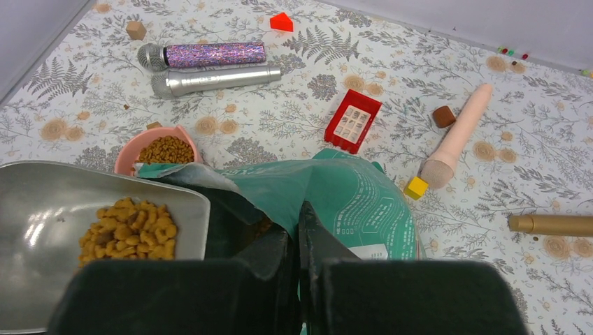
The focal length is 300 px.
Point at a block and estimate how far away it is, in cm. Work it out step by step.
Pixel: (280, 22)
Endpoints: (270, 22), (292, 22)
Size in pixels = 292 − 270 = 22 px
Actual size ≈ 4.6 cm
Distance from the camera = focal length × actual size / size in pixels = 300 × 4.6 / 22 = 62.7 cm
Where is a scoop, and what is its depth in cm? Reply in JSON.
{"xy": [437, 174], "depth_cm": 47.5}
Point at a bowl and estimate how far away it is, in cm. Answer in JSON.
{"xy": [54, 193], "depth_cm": 16.4}
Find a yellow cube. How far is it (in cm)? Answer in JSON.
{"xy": [415, 190], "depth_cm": 47.8}
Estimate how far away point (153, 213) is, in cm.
16.1
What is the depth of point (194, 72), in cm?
54.6
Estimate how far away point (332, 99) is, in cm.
56.8
